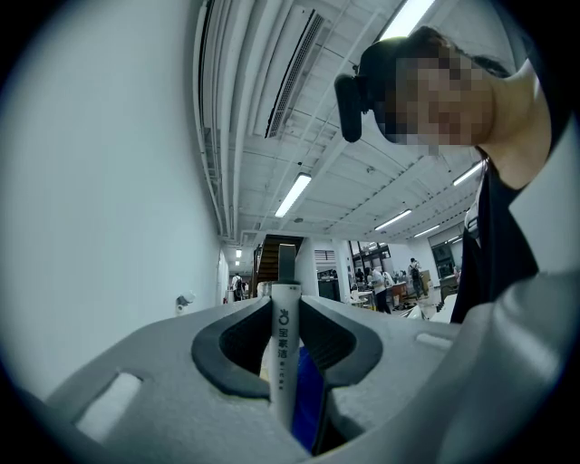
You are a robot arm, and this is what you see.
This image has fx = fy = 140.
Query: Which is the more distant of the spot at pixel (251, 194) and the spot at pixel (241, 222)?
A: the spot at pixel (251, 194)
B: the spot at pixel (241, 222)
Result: B
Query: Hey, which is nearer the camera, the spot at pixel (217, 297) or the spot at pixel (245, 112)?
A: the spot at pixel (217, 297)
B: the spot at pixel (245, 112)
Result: B
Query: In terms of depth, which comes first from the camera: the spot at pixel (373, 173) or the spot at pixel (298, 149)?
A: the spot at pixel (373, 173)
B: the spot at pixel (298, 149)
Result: B
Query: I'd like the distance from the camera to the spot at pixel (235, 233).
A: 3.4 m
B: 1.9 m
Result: A
